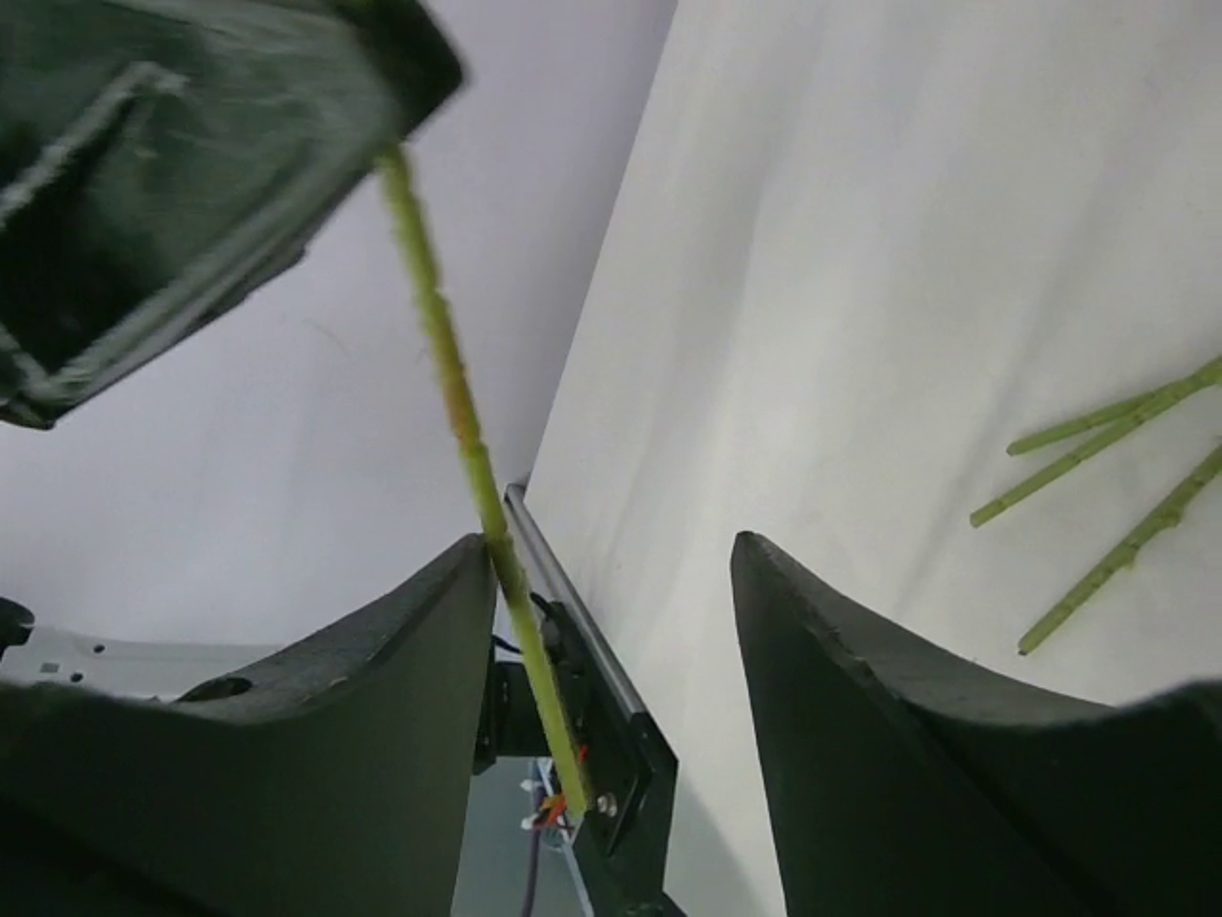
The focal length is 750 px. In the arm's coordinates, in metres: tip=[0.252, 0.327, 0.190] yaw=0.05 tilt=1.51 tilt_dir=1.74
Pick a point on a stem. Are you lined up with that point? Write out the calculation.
Stem: pixel (1165, 516)
Where the gripper would land if lowered vertically: (1139, 657)
Error right in the image ≈ 0.023 m
Error up in the image ≈ 0.035 m
Image right, in the arm's axes = (cos(yaw), sin(yaw)) = (cos(0.05), sin(0.05)) = (0.999, 0.050)
Image up, in the arm's axes = (-sin(yaw), cos(yaw)) = (-0.050, 0.999)
Move = error right × image right + error up × image up = 0.023 × (0.999, 0.050) + 0.035 × (-0.050, 0.999) = (0.021, 0.036) m
Target = tip + move = (0.252, 0.327) + (0.021, 0.036) = (0.273, 0.363) m
Length of the move = √(0.021² + 0.036²) = 0.042 m
Lined up (within 0.02 m)? 0.042 ≥ 0.02, so no
